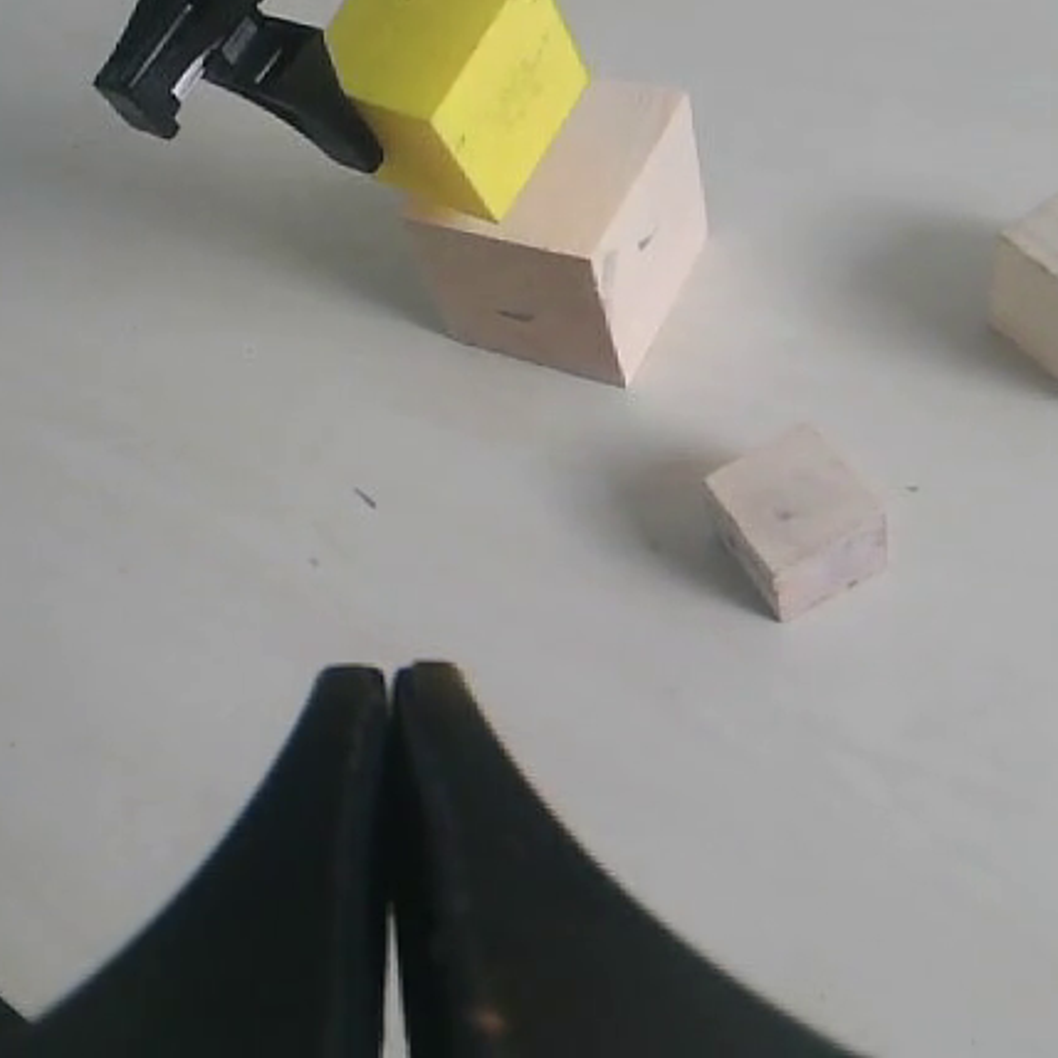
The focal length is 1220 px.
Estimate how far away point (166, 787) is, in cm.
44.9
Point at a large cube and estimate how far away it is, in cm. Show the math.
Pixel: (567, 285)
Edges: (518, 358), (598, 82)
Span in the image = sqrt((598 - 518)^2 + (358 - 82)^2) = 287 px
Real span ≈ 11.0 cm
Depth = focal length * real span / span in the image = 1220 * 11.0 / 287 = 46.8 cm
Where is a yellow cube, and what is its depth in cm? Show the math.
Pixel: (458, 63)
Edges: (347, 1), (554, 132)
Span in the image = sqrt((554 - 347)^2 + (132 - 1)^2) = 245 px
Real span ≈ 8.0 cm
Depth = focal length * real span / span in the image = 1220 * 8.0 / 245 = 39.8 cm
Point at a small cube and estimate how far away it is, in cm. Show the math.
Pixel: (804, 525)
Edges: (763, 449), (840, 593)
Span in the image = sqrt((840 - 763)^2 + (593 - 449)^2) = 163 px
Real span ≈ 5.3 cm
Depth = focal length * real span / span in the image = 1220 * 5.3 / 163 = 39.7 cm
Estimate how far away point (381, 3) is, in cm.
38.9
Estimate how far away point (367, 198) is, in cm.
58.0
